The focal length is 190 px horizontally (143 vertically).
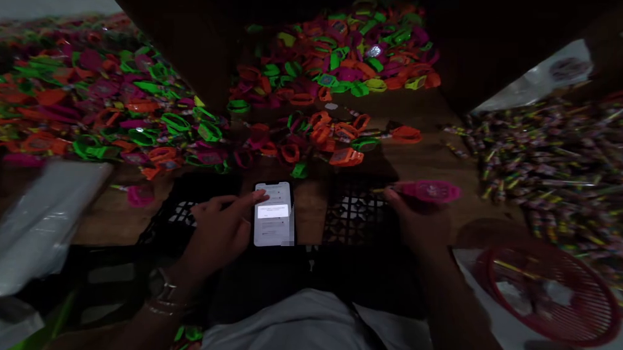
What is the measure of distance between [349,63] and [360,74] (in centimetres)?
5.5

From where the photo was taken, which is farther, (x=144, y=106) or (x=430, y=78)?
(x=430, y=78)

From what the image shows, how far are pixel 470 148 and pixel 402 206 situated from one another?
0.285 m

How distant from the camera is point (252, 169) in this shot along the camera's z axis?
1.278ft

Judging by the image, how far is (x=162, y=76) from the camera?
0.368 metres

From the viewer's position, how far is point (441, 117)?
469 millimetres

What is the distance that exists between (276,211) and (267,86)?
394 mm

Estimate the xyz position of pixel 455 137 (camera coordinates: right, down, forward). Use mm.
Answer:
(307, -109, 438)

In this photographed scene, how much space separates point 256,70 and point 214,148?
0.276m

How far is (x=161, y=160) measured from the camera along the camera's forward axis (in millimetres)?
366

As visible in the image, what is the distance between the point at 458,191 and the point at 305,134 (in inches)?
10.92

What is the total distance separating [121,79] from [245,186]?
432mm

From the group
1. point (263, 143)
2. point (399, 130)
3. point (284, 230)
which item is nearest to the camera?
point (284, 230)

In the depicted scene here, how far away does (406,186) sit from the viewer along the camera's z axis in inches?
10.62

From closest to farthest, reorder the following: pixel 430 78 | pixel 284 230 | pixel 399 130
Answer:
pixel 284 230 → pixel 399 130 → pixel 430 78

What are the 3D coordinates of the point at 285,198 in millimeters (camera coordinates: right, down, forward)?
(-50, 57, 360)

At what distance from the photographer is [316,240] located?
339mm

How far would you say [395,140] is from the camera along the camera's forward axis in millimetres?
419

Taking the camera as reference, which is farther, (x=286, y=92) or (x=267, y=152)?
(x=286, y=92)

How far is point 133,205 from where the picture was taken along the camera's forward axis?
34.8 centimetres

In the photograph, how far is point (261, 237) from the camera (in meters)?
0.330

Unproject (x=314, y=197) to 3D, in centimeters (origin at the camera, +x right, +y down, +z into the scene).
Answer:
(0.3, 5.5, 37.2)

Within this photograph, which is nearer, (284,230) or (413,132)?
(284,230)
